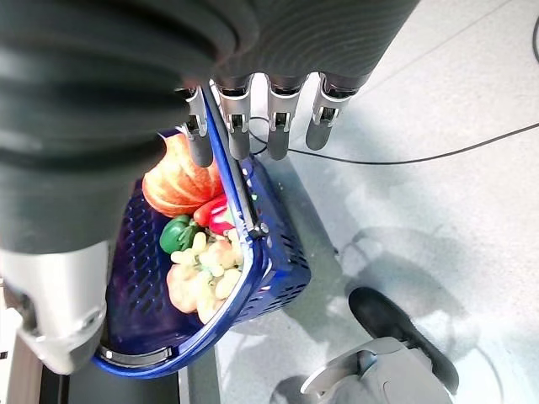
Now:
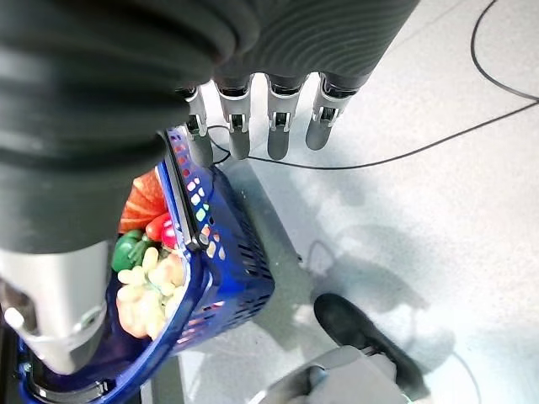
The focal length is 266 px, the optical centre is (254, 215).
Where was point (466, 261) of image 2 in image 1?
[513, 264]
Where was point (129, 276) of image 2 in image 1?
[181, 257]
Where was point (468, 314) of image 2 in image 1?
[511, 317]
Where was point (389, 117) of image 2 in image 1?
[439, 111]
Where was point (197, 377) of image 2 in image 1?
[230, 354]
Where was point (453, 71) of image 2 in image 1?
[512, 65]
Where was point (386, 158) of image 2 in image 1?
[434, 155]
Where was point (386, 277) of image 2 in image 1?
[426, 275]
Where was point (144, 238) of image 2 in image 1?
[191, 223]
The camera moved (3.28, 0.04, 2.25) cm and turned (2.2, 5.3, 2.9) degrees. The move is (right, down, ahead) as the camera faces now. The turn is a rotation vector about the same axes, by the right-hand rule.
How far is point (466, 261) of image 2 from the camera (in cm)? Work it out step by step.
In image 1: (513, 264)
Lens distortion: small
With the camera's turn undone = (513, 264) rotated by (-2.2, -5.3, -2.9) degrees = (473, 259)
Parallax in x = 473 - 466 = 7 px, too small to triangulate
Depth ~ 49.0 cm
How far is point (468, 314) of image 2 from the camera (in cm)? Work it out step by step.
In image 1: (511, 317)
Lens distortion: small
With the camera's turn undone = (511, 317) rotated by (-2.2, -5.3, -2.9) degrees = (475, 308)
Parallax in x = 475 - 468 = 7 px, too small to triangulate
Depth ~ 46.7 cm
